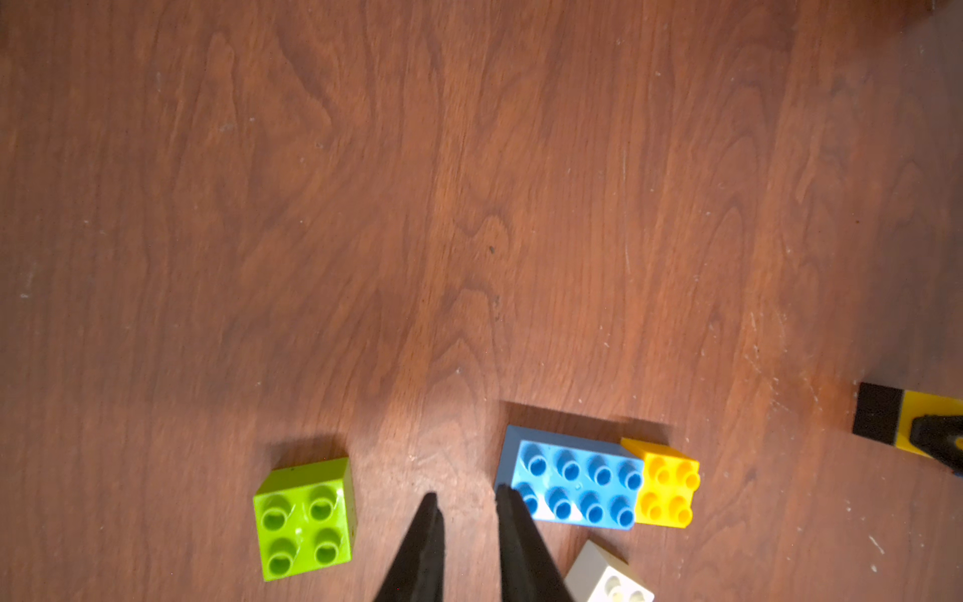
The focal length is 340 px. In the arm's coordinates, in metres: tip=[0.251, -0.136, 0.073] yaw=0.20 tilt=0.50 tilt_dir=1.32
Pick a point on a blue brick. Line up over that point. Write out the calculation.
Blue brick: pixel (577, 479)
Going straight down, the gripper lands at: (446, 418)
Gap right in the picture: about 0.054 m
Gap up in the picture: about -0.022 m
Picture right, in the arm's axes = (cos(yaw), sin(yaw)) = (cos(0.20), sin(0.20)) = (0.980, 0.199)
Picture up, in the arm's axes = (-sin(yaw), cos(yaw)) = (-0.199, 0.980)
Move = gap right * picture right + gap up * picture up = 0.054 * (0.980, 0.199) + (-0.022) * (-0.199, 0.980) = (0.057, -0.011) m
Target = tip + move = (0.251, -0.136) + (0.057, -0.011) = (0.308, -0.147) m
Distance to move = sqrt(0.057^2 + (-0.011)^2) = 0.058 m
Already lined up (within 0.02 m)? 0.058 >= 0.02, so no
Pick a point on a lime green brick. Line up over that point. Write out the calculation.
Lime green brick: pixel (306, 496)
Going straight down, the gripper lands at: (446, 418)
Gap right in the picture: about -0.056 m
Gap up in the picture: about -0.017 m
Picture right, in the arm's axes = (cos(yaw), sin(yaw)) = (cos(0.20), sin(0.20)) = (0.980, 0.199)
Picture up, in the arm's axes = (-sin(yaw), cos(yaw)) = (-0.199, 0.980)
Move = gap right * picture right + gap up * picture up = -0.056 * (0.980, 0.199) + (-0.017) * (-0.199, 0.980) = (-0.051, -0.028) m
Target = tip + move = (0.251, -0.136) + (-0.051, -0.028) = (0.200, -0.164) m
Distance to move = sqrt((-0.051)^2 + (-0.028)^2) = 0.058 m
Already lined up (within 0.02 m)? 0.058 >= 0.02, so no
